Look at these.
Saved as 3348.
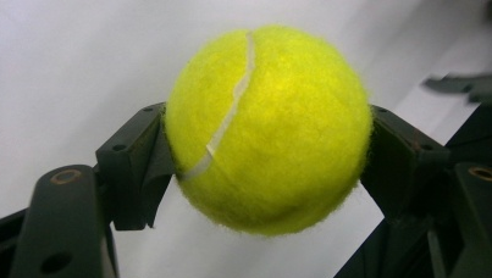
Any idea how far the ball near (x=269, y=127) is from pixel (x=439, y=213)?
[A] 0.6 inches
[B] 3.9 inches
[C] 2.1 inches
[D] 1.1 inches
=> [C] 2.1 inches
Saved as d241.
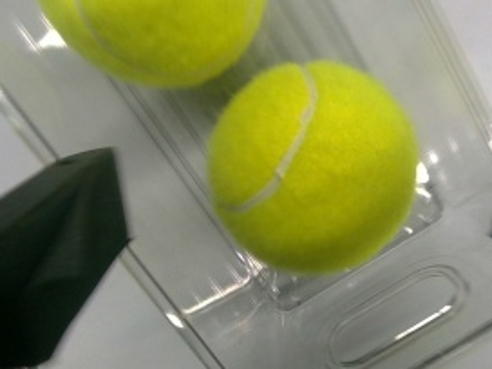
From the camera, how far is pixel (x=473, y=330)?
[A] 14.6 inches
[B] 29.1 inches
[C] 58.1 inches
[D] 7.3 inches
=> [D] 7.3 inches
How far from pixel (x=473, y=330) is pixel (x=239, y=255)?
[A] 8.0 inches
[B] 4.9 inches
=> [B] 4.9 inches
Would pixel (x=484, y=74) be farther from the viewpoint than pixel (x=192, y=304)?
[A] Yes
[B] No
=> [B] No
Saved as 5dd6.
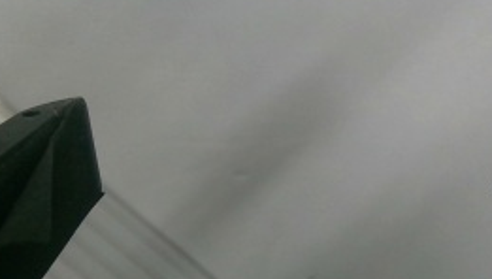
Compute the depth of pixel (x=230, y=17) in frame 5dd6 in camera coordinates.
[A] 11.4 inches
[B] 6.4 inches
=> [B] 6.4 inches
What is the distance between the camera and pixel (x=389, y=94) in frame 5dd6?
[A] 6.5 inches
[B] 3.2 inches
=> [A] 6.5 inches
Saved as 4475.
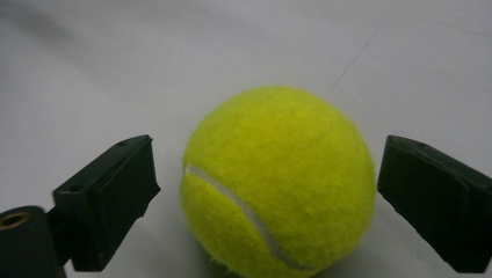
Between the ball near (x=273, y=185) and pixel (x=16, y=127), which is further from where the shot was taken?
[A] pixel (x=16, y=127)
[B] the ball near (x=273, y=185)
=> [A] pixel (x=16, y=127)
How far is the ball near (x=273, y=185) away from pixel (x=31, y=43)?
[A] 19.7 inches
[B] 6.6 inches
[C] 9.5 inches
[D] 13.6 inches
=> [C] 9.5 inches
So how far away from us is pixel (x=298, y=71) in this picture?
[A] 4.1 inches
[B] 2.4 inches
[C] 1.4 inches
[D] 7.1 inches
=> [D] 7.1 inches
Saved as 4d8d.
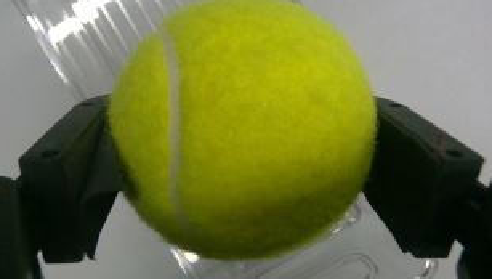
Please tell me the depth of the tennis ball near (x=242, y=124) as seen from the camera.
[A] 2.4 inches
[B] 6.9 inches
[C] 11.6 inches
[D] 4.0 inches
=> [A] 2.4 inches
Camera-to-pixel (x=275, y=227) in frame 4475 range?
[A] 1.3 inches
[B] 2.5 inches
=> [B] 2.5 inches
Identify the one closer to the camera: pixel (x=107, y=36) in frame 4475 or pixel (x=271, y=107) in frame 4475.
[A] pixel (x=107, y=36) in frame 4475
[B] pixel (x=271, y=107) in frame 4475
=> [B] pixel (x=271, y=107) in frame 4475
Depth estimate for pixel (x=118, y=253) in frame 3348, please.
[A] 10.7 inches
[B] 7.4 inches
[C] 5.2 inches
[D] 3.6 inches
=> [B] 7.4 inches
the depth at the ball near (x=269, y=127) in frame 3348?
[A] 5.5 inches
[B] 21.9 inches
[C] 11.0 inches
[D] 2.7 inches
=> [D] 2.7 inches
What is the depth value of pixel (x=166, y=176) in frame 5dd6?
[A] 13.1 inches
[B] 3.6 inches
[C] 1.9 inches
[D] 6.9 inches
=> [D] 6.9 inches
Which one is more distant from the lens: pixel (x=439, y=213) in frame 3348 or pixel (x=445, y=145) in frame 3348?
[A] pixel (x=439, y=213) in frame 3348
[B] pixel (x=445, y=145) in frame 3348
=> [B] pixel (x=445, y=145) in frame 3348
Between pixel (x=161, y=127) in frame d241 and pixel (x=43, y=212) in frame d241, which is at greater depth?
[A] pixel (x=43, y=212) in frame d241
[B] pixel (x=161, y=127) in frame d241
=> [B] pixel (x=161, y=127) in frame d241
